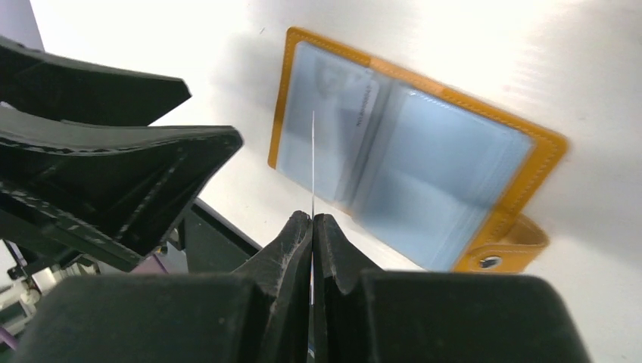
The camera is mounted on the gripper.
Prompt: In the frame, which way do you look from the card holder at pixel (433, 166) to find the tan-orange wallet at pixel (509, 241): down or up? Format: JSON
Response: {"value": "down"}

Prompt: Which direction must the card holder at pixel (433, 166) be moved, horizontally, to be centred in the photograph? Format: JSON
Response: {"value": "left"}

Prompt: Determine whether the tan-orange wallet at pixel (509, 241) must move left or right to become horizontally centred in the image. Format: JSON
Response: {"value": "left"}

